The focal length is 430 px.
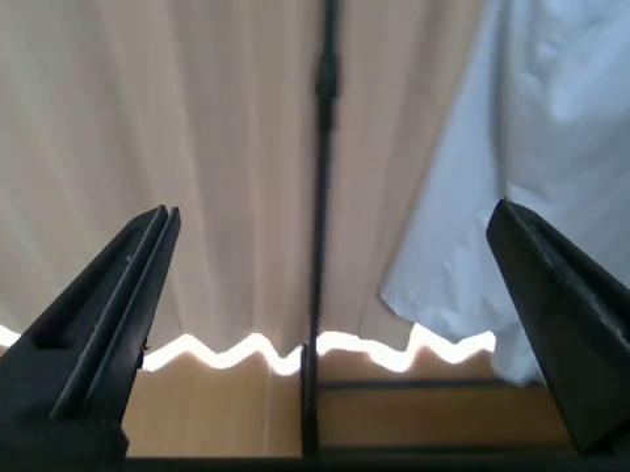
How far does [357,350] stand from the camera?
1.173m

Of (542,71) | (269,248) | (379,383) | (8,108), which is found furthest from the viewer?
(379,383)

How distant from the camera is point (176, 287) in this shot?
1034 mm

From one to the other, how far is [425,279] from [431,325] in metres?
0.119

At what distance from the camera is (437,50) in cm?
61.3

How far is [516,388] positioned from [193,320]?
849 millimetres

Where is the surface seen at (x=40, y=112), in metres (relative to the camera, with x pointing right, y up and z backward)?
(-0.474, 0.214, -0.712)

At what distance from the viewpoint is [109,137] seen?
755mm

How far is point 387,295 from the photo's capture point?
3.168 ft

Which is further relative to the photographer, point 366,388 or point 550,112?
point 366,388

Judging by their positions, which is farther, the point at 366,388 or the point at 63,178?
the point at 366,388

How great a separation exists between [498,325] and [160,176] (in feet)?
2.338

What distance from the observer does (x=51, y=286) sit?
3.353ft

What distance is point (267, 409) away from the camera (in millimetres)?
1040

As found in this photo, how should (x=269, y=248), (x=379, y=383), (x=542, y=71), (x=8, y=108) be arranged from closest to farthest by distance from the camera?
(x=542, y=71) < (x=8, y=108) < (x=269, y=248) < (x=379, y=383)

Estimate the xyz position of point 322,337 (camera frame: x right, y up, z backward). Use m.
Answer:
(0.016, -0.282, -1.188)

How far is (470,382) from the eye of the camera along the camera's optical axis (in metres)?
1.109

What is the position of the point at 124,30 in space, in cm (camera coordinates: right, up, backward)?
(-29.2, 31.3, -63.5)

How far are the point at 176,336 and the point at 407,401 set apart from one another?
63.7 cm

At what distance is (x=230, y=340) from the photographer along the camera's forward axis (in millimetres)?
1163

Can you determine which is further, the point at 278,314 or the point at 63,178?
the point at 278,314

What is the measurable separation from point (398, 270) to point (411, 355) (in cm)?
37.2

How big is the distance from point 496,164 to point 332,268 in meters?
0.466
